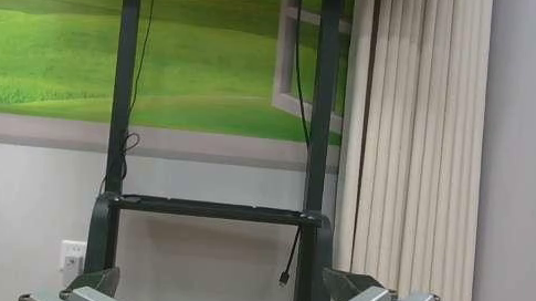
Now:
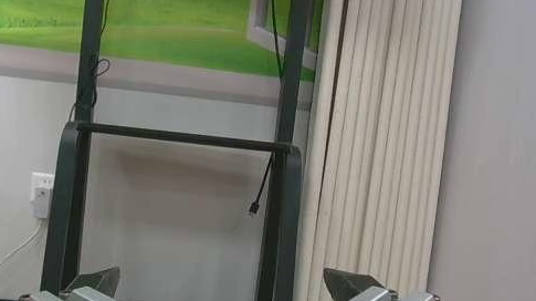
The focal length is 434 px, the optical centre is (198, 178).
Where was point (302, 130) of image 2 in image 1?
[331, 193]
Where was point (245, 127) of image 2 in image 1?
[273, 193]
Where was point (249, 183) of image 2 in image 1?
[278, 249]
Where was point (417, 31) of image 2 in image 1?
[444, 97]
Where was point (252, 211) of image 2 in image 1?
[282, 282]
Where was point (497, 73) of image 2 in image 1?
[530, 140]
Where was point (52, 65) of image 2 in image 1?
[83, 136]
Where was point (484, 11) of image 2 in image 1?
[512, 77]
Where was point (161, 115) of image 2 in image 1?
[189, 182]
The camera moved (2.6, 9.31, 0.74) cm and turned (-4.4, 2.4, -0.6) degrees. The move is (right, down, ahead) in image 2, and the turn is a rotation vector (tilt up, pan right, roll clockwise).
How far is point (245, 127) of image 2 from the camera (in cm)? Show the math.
Same point in image 1: (273, 193)
Lens distortion: small
Corrected for the turn = (273, 193) rotated by (4.4, -2.4, 0.6) degrees = (254, 160)
Parallax in y = 160 − 127 = 33 px
Pixels from centre = 160 − 178 = -18 px
Depth = (focal length × move down − pixels from centre × move ahead) ÷ parallax = (434 × 9.31 − (-18) × 0.74) ÷ 33 = (4040.54 − (-13.32)) ÷ 33 = 4053.86 ÷ 33 = 122.8 cm
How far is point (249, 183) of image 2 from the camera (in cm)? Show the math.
Same point in image 1: (278, 249)
Lens distortion: small
Corrected for the turn = (278, 249) rotated by (4.4, -2.4, 0.6) degrees = (258, 215)
Parallax in y = 215 − 183 = 32 px
Pixels from centre = 215 − 178 = 37 px
Depth = (focal length × move down − pixels from centre × move ahead) ÷ parallax = (434 × 9.31 − 37 × 0.74) ÷ 32 = (4040.54 − 27.38) ÷ 32 = 4013.16 ÷ 32 = 125.4 cm
